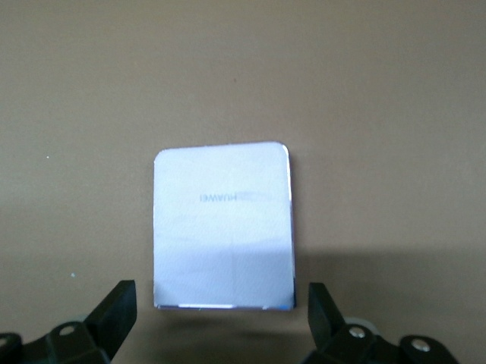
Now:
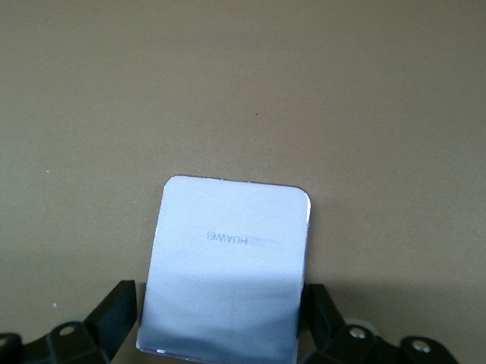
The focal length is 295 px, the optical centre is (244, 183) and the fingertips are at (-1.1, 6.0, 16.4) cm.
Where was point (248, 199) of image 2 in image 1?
[232, 160]
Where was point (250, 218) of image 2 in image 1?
[236, 176]
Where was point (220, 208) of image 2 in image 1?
[208, 171]
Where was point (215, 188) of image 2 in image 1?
[200, 155]
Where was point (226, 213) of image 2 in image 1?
[214, 175]
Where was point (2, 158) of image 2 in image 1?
[4, 150]
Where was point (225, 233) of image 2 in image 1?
[216, 193]
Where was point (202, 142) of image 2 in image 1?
[186, 113]
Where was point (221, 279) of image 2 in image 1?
[218, 234]
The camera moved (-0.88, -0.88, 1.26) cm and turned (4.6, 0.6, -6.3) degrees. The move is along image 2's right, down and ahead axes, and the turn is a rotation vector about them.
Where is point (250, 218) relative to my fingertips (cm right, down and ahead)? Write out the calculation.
In image 1: (236, 176)
Lens distortion: small
With the camera's turn undone = (236, 176) rotated by (-4.6, -0.6, 6.3) degrees = (232, 199)
Shift in y = 199 - 218 = -19 px
Pixels from centre = 199 - 183 = 16 px
Depth = (focal length · move down - pixels from centre · move ahead) / shift = (295 · (-0.88) - 16 · 1.26) / (-19) = (-259.6 - 20.16) / (-19) = -279.76 / (-19) = 14.7 cm
Right of the camera = (x - centre x) · depth / focal length = (250 - 244) · 14.7 / 295 = 0.3 cm
Down from the camera = (y - centre y) · depth / focal length = (218 - 183) · 14.7 / 295 = 1.7 cm
Offset = (right, down, depth) - fingertips = (0.3, 1.7, 14.7) - (-1.1, 6.0, 16.4) = (1.4, -4.3, -1.7) cm
Is that point where the fingertips would close? no
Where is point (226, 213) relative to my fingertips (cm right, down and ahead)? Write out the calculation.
In image 1: (214, 175)
Lens distortion: small
With the camera's turn undone = (214, 175) rotated by (-4.6, -0.6, 6.3) degrees = (211, 195)
Shift in y = 195 - 213 = -18 px
Pixels from centre = 195 - 183 = 12 px
Depth = (focal length · move down - pixels from centre · move ahead) / shift = (295 · (-0.88) - 12 · 1.26) / (-18) = (-259.6 - 15.12) / (-18) = -274.72 / (-18) = 15.3 cm
Right of the camera = (x - centre x) · depth / focal length = (226 - 244) · 15.3 / 295 = -0.9 cm
Down from the camera = (y - centre y) · depth / focal length = (213 - 183) · 15.3 / 295 = 1.6 cm
Offset = (right, down, depth) - fingertips = (-0.9, 1.6, 15.3) - (-1.1, 6.0, 16.4) = (0.2, -4.4, -1.1) cm
Is that point where the fingertips would close? no
